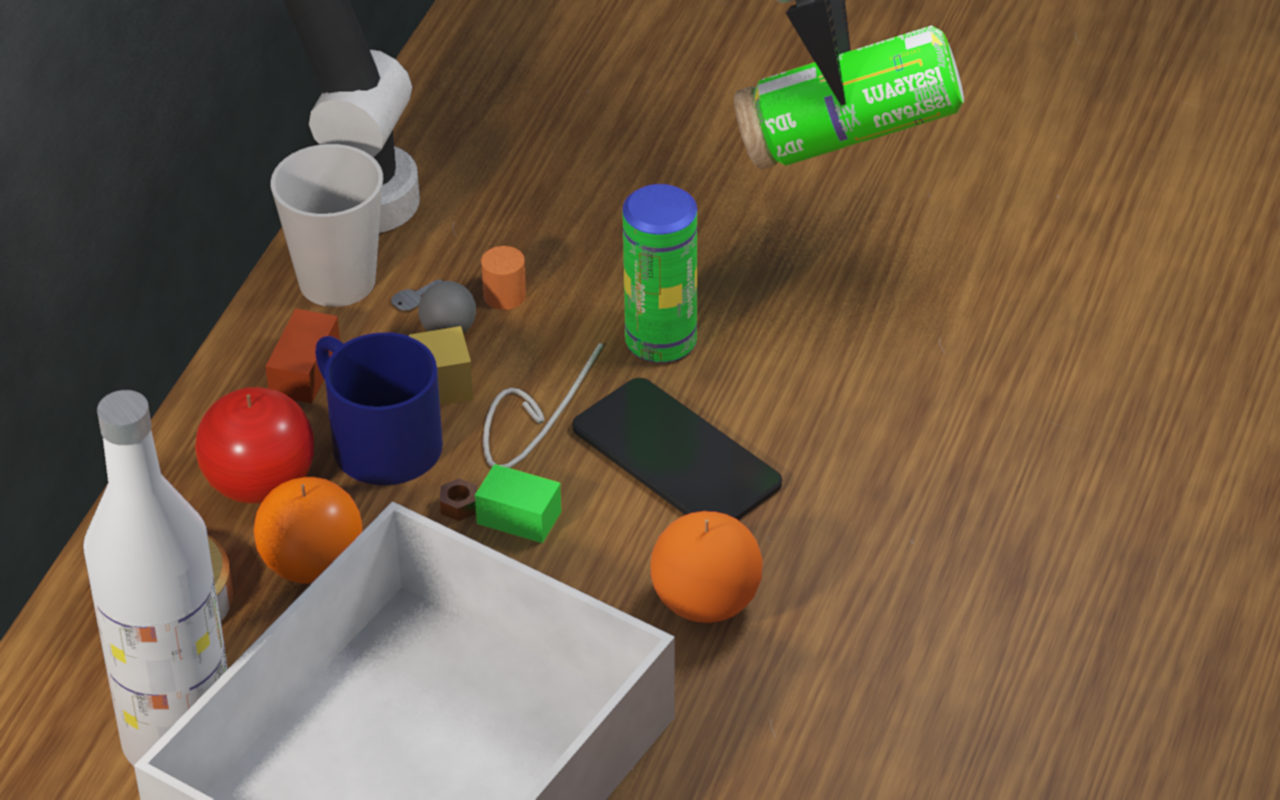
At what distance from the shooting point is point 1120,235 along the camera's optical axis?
2.49 metres

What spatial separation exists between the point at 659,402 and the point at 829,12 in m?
0.31

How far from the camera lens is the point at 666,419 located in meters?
2.34

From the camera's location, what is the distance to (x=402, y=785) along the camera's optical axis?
83.01 inches

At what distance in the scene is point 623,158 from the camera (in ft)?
8.41

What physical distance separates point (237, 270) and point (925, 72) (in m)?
1.17

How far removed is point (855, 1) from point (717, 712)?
0.78 metres

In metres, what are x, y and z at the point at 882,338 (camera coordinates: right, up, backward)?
(0.180, 0.046, -2.412)

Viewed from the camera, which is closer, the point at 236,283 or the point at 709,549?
the point at 709,549

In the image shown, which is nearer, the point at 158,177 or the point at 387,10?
the point at 158,177

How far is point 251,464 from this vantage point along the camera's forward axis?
88.41 inches

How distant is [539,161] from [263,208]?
78.2cm

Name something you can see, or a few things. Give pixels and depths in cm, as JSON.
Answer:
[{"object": "phone", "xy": [676, 451], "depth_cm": 231.8}, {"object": "mug", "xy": [382, 406], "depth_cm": 235.9}]

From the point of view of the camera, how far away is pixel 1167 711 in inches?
84.63

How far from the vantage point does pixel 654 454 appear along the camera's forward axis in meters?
2.32

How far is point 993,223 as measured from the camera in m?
2.50

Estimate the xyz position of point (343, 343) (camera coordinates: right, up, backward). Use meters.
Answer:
(-0.212, 0.040, -2.319)
